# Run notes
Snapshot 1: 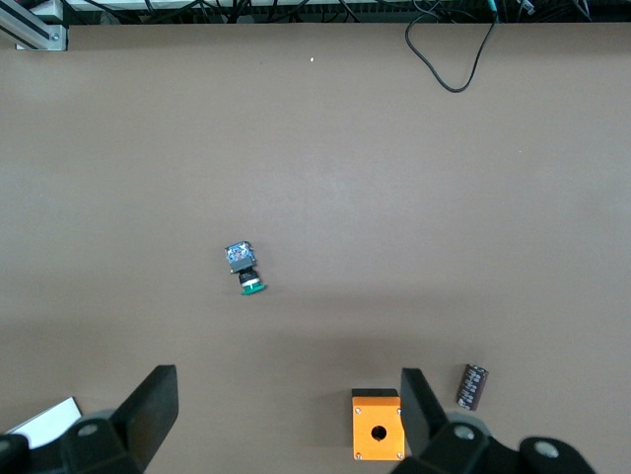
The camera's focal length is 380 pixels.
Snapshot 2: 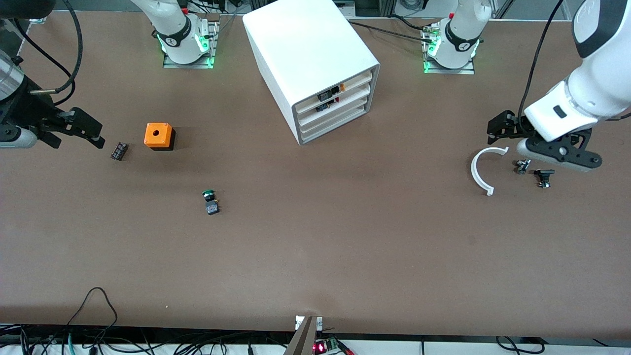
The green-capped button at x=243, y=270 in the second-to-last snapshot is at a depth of 580 mm.
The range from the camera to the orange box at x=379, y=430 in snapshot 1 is 545 mm.
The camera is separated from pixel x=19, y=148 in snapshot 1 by 616 mm.
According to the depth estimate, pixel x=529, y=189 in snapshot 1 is 583 mm from the camera.
